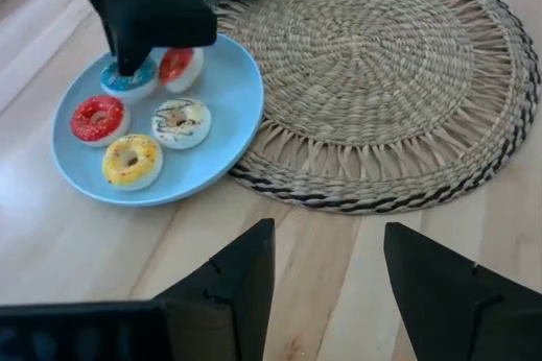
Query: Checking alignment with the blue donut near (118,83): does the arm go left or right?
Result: left
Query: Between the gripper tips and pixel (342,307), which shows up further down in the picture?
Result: pixel (342,307)
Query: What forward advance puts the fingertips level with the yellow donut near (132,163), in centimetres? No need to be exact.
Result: 17 centimetres
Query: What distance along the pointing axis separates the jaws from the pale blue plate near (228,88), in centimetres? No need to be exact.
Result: 23 centimetres
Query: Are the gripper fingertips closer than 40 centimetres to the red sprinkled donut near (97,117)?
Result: yes
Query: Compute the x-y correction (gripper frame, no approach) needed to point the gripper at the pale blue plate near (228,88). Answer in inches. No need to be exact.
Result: 3 inches to the left and 1 inch up
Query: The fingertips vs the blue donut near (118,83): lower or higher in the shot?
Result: lower
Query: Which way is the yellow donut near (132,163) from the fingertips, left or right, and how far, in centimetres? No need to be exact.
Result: 15 centimetres to the left
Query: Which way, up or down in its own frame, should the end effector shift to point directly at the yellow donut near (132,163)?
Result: down
